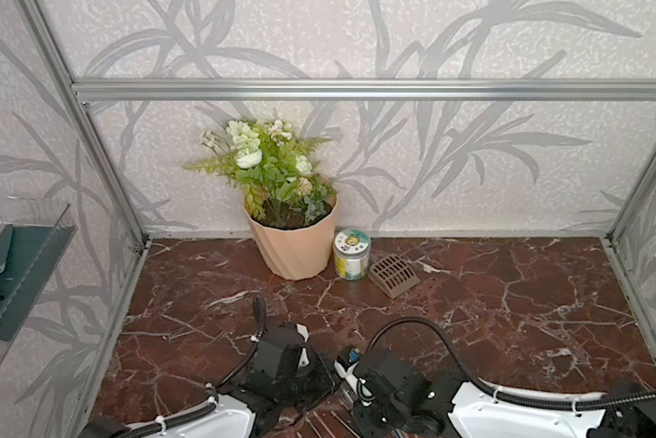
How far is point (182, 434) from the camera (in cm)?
52.5
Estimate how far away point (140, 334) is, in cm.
105.6
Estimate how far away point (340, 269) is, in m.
1.127
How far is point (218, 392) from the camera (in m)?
0.662
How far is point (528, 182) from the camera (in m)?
1.162
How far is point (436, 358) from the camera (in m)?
1.017
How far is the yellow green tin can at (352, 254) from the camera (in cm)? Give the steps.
Endpoints: (352, 229), (352, 280)
Physical size ≈ 11.4 cm
Apparent size = 280 − 229 = 51 px
Focal length ≈ 500 px
Depth = focal length × physical size / apparent size = 500 × 11.4 / 51 = 111.8 cm
